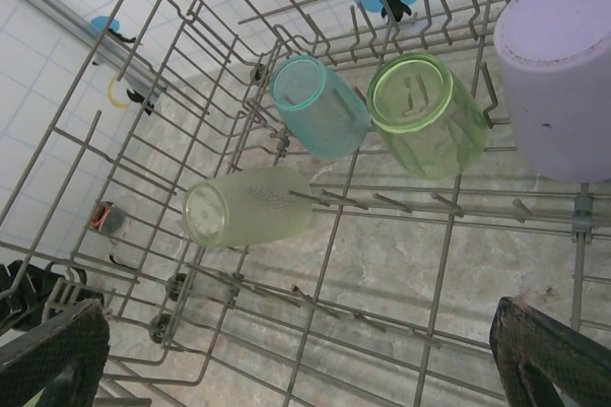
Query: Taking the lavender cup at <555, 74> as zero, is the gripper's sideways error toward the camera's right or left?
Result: Left
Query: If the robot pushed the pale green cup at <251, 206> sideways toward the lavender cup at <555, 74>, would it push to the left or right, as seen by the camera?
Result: Right
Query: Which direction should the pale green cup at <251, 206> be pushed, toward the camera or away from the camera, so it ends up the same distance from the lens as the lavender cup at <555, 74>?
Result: Toward the camera
